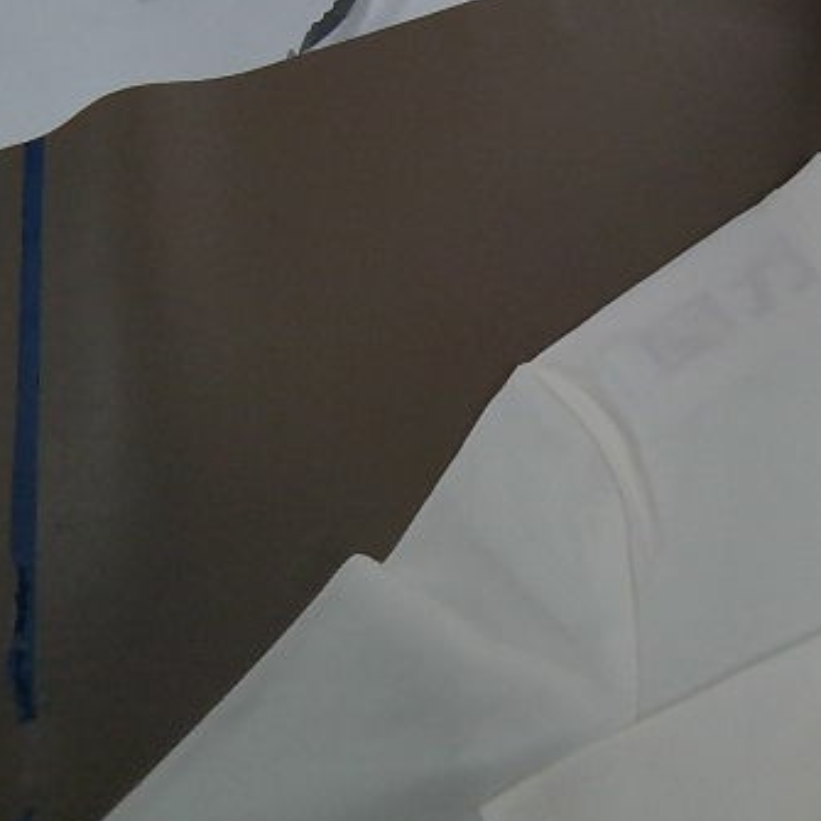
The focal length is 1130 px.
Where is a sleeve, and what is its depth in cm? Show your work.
Position in the image: (444, 667)
Edge pixels: (288, 633), (477, 811)
Apparent size = √((477 - 288)² + (811 - 633)²) = 260 px
Actual size ≈ 8.2 cm
Distance from the camera = focal length · actual size / apparent size = 1130 · 8.2 / 260 = 35.6 cm
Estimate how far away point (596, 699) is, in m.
0.337
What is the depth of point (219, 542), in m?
0.390
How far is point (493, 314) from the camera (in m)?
0.413
